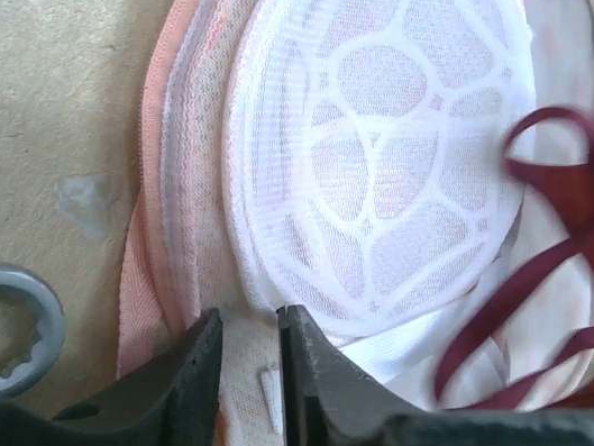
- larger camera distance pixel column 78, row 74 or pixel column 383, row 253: Pixel column 383, row 253
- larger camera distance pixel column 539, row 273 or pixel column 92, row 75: Pixel column 539, row 273
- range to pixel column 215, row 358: 4.9 inches
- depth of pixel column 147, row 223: 5.0 inches
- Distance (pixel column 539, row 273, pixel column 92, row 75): 7.5 inches
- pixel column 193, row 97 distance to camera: 5.2 inches
